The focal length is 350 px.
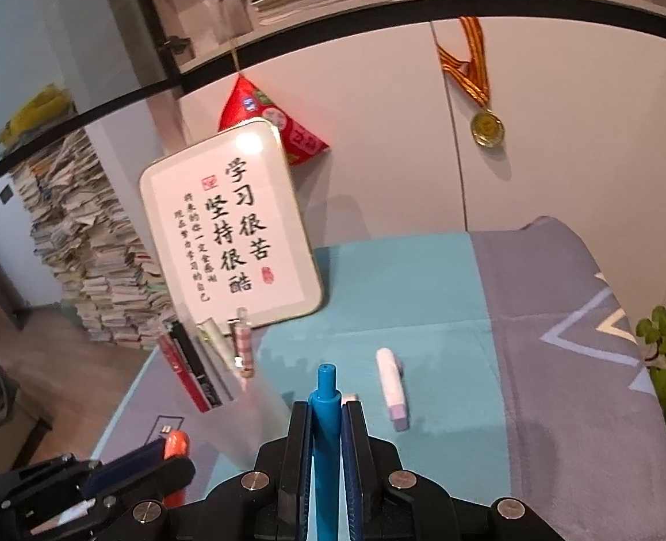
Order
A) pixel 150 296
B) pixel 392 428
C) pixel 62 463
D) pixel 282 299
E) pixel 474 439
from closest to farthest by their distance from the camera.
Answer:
pixel 62 463, pixel 474 439, pixel 392 428, pixel 282 299, pixel 150 296

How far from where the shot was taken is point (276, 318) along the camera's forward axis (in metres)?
0.416

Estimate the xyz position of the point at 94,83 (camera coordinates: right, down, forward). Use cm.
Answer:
(-51.1, -43.7, 57.1)

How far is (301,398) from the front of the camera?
316 millimetres

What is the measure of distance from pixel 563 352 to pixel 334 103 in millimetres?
526

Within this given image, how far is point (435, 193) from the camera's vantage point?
637 mm

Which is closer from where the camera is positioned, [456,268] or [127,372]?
[456,268]

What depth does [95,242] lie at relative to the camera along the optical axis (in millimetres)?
1044

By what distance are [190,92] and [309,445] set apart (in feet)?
2.531

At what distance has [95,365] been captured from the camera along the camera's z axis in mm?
1370

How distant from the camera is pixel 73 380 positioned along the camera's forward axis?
1317 millimetres

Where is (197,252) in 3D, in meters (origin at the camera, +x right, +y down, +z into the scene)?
(-0.164, -0.025, 0.411)

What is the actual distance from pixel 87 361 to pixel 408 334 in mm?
1711

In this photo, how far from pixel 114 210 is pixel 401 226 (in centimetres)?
81.6

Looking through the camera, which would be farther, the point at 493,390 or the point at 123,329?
the point at 123,329

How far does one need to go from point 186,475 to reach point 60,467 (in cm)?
8.1

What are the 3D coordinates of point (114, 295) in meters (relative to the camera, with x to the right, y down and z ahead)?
(-0.851, 0.074, 1.198)

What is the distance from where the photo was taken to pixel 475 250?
1.432 feet

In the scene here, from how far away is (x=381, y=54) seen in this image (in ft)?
1.676

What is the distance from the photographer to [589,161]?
0.495 meters

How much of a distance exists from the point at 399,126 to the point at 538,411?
0.503 m

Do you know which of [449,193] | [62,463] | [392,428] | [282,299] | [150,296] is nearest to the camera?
[62,463]

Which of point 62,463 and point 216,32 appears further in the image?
point 216,32
